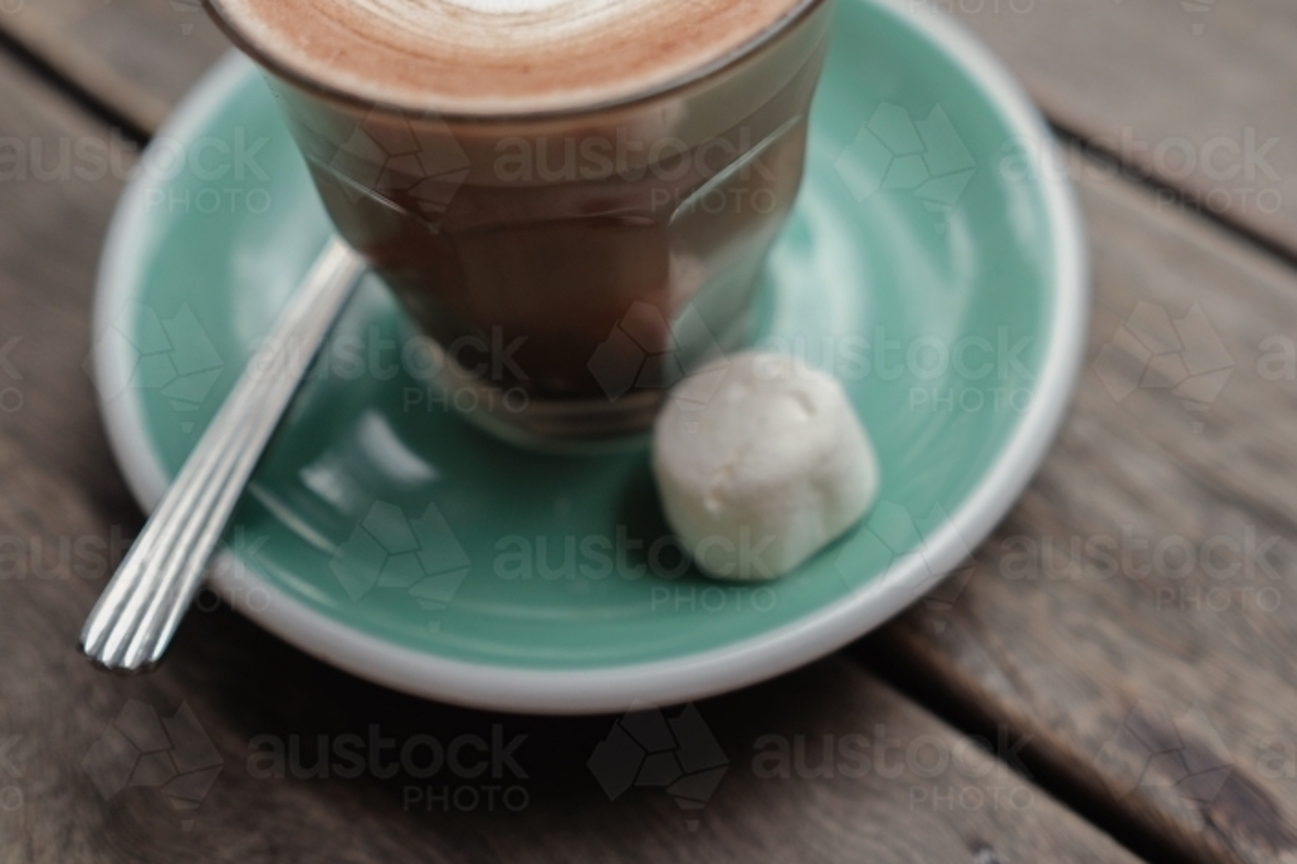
The width across the mint green saucer at (x=586, y=538) works out to 13.6 centimetres.
The real width of the white marshmallow at (x=760, y=465) is roughly 3.0 centimetres.
The mint green saucer at (x=586, y=538) has a depth from the camera of 29.5 centimetres.
